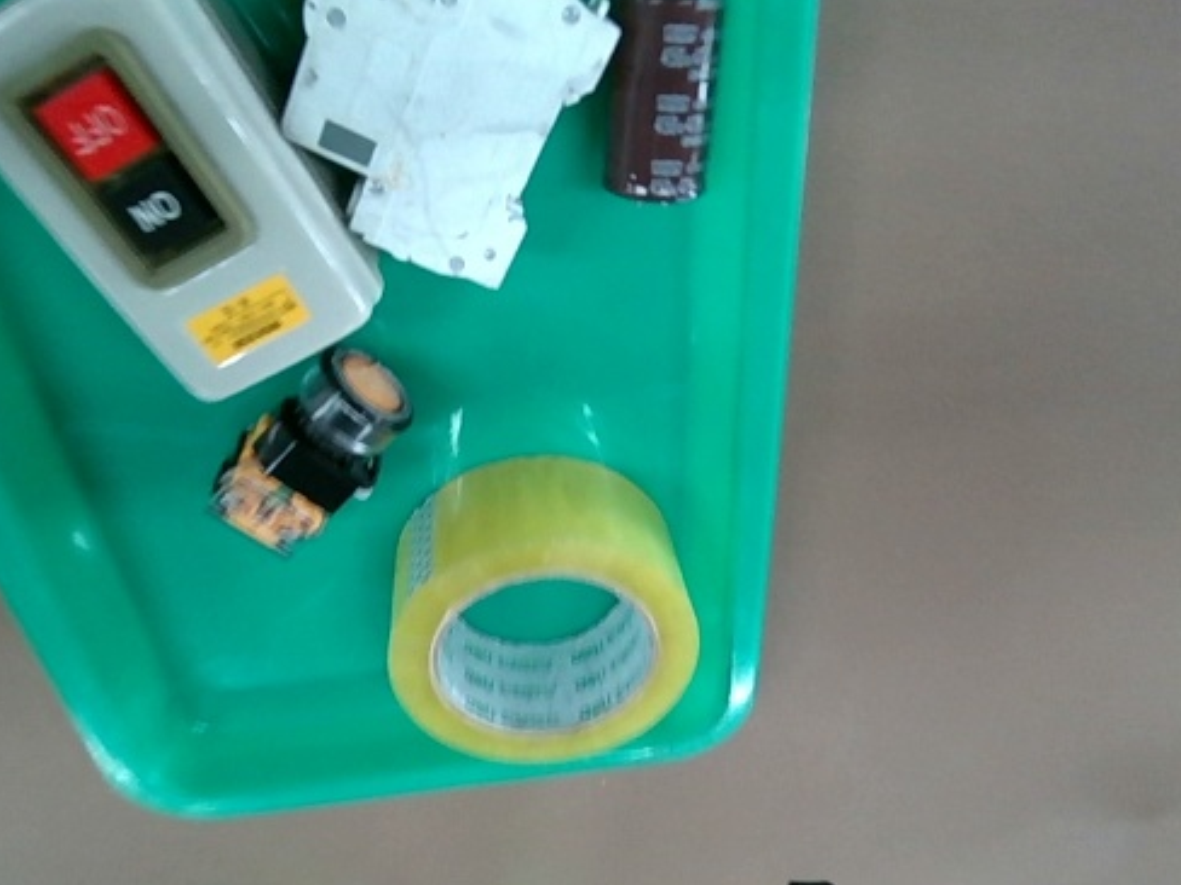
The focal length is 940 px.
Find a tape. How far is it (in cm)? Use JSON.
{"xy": [521, 521], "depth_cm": 31.1}
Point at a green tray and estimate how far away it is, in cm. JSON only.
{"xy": [214, 661], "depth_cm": 37.9}
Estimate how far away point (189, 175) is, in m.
0.219
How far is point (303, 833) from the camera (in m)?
0.457
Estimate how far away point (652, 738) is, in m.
0.400
